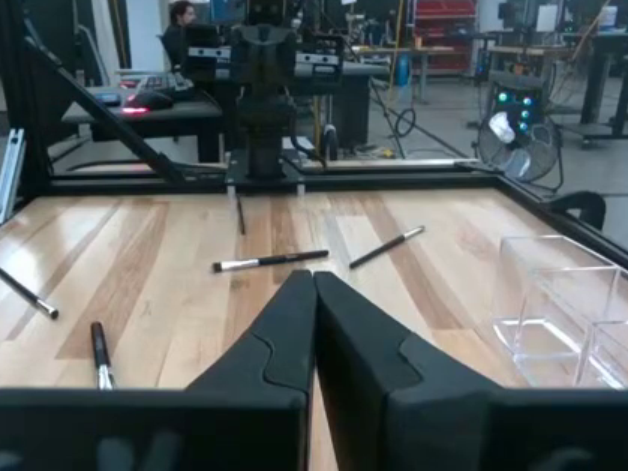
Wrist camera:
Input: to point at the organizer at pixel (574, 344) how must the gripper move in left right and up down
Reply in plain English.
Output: 23.8 cm to the right and 18.7 cm down.
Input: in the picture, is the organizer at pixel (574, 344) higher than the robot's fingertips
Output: No.
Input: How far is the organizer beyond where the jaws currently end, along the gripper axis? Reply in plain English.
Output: The organizer: 22.9 cm.
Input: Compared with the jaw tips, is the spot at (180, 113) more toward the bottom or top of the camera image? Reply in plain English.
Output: The spot at (180, 113) is nearer the top of the camera image than the jaw tips.
